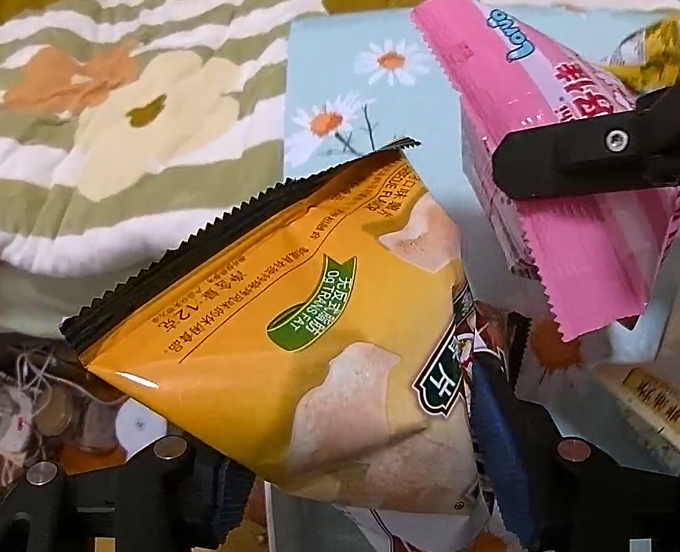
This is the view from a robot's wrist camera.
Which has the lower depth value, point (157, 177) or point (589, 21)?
point (589, 21)

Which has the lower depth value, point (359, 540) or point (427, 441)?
point (427, 441)

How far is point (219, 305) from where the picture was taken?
9 cm

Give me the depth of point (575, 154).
9 cm

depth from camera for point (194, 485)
8 cm

